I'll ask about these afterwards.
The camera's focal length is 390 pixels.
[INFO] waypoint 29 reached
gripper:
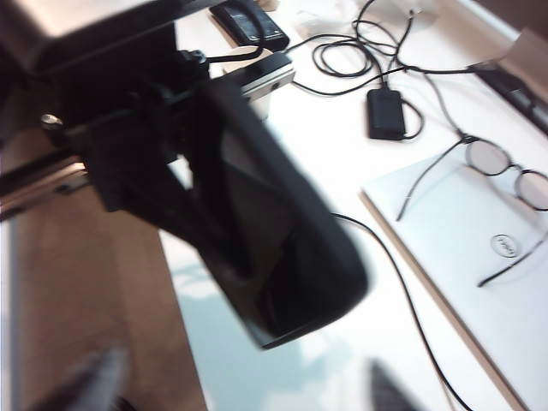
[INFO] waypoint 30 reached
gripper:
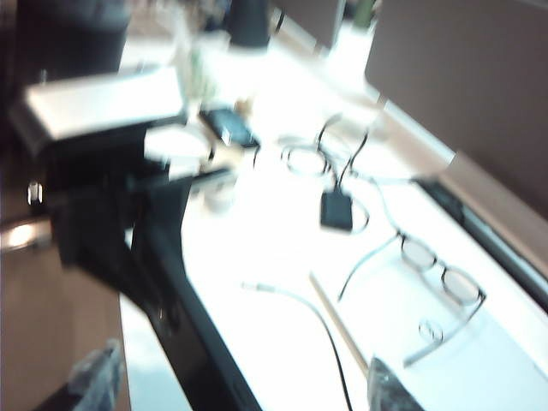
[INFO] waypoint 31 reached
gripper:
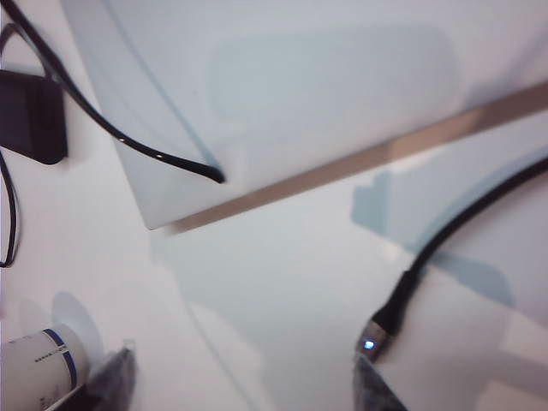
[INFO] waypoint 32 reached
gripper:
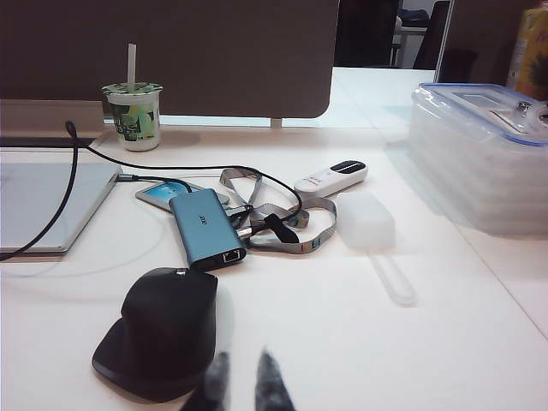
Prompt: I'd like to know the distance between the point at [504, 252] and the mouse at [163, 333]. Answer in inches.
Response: 14.0 in

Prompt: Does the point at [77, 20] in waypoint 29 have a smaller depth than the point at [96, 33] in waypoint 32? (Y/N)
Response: Y

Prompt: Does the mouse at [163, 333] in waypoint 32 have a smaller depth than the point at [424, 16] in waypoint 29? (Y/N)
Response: Y

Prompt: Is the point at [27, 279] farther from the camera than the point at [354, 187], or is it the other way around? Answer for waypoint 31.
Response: the point at [27, 279]

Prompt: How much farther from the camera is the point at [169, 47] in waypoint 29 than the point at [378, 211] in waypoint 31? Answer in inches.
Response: 1.3 in

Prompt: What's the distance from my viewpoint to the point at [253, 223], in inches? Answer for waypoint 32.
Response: 16.7 in

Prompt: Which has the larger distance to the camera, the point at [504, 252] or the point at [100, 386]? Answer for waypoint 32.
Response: the point at [504, 252]

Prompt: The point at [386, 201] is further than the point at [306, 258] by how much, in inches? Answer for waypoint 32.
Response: 4.6 in

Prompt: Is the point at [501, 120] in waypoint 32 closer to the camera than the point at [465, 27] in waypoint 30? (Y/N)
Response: Y

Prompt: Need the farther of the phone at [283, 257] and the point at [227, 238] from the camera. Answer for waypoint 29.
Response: the point at [227, 238]

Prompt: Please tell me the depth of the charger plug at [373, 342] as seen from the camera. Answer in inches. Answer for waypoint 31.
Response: 6.0 in

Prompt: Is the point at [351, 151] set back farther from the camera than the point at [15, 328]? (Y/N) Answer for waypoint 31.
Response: N

